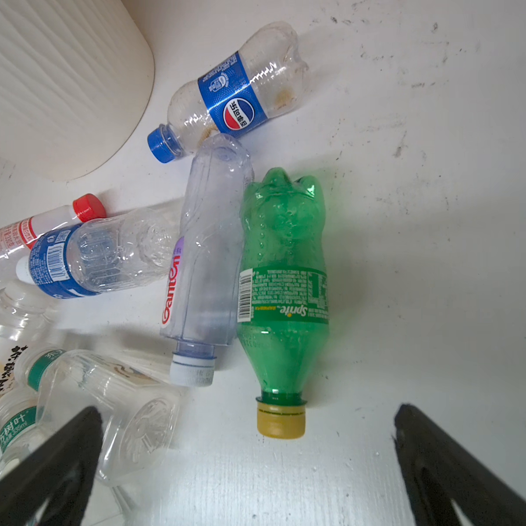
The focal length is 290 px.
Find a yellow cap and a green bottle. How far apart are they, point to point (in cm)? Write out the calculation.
Yellow cap: at (281, 421), depth: about 17.3 cm
Green bottle: at (284, 318), depth: about 17.2 cm
Offset in the image plane: about 5.6 cm
Depth offset = 17.3 - 17.2 = 0.1 cm
Straight-line distance = sqrt(offset in the image plane^2 + depth offset^2) = sqrt(5.6^2 + 0.1^2) = 5.6 cm
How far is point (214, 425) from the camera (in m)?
0.23
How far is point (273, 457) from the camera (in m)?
0.21
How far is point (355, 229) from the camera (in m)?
0.23
